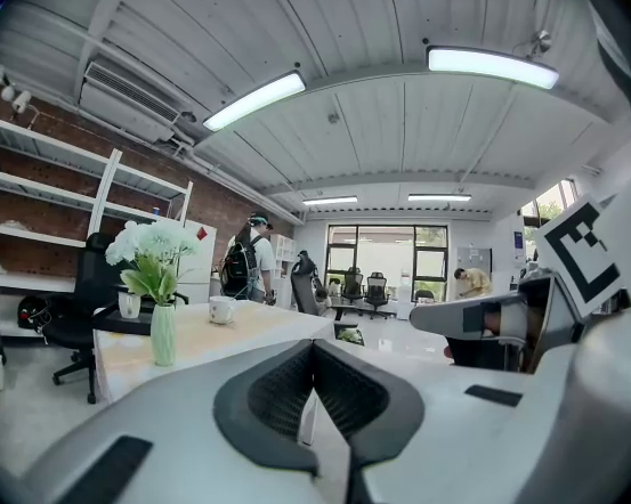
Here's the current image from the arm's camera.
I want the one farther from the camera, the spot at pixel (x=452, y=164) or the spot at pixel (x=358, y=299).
the spot at pixel (x=358, y=299)
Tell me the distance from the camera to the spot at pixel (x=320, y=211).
5.07 m
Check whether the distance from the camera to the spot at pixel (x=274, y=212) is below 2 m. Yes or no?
no
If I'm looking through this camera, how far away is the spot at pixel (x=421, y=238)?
4.20 m
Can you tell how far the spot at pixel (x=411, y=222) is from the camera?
4.29 m
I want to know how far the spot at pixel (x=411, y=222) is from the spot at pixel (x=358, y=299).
2.48 m
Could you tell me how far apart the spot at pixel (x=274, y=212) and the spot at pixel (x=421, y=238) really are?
3.95 m
